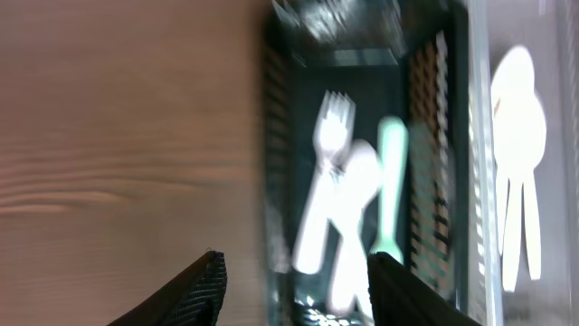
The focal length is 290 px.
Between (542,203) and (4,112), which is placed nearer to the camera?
(542,203)

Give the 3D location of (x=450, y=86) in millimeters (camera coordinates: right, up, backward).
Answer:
(107, 52, -197)

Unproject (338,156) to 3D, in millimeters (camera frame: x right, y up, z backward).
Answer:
(44, 7, -272)

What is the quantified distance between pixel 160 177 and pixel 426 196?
245mm

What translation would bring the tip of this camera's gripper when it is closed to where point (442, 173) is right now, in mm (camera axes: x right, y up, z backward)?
(113, 27, -121)

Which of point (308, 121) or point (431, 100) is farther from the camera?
point (308, 121)

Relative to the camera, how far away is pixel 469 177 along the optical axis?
19.3cm

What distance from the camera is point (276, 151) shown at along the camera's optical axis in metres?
0.278

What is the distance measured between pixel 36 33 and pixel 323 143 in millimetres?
310

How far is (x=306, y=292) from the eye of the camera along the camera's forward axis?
0.279 metres

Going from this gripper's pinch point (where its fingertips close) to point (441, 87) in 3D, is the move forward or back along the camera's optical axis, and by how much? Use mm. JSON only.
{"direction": "forward", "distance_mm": 112}

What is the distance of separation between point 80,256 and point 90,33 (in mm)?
226

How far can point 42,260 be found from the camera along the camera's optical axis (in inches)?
11.84

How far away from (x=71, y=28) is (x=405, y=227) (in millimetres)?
381

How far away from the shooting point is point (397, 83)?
26.8 centimetres

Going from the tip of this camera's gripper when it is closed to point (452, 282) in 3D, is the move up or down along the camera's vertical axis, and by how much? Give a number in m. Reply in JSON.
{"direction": "down", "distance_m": 0.051}

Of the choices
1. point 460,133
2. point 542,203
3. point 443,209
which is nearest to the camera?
point 460,133

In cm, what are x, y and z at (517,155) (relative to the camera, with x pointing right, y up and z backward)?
(19.5, 0.7, -25.2)

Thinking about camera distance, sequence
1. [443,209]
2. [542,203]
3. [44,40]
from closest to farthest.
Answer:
[443,209]
[542,203]
[44,40]

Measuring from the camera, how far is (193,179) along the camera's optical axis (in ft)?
0.940

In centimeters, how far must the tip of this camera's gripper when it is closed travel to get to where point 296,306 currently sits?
21.2

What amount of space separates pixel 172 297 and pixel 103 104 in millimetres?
292

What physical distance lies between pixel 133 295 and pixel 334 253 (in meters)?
0.207

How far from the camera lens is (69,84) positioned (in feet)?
0.965

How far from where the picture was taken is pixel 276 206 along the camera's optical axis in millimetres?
281

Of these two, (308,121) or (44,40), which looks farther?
(44,40)

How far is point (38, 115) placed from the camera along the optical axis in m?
0.298
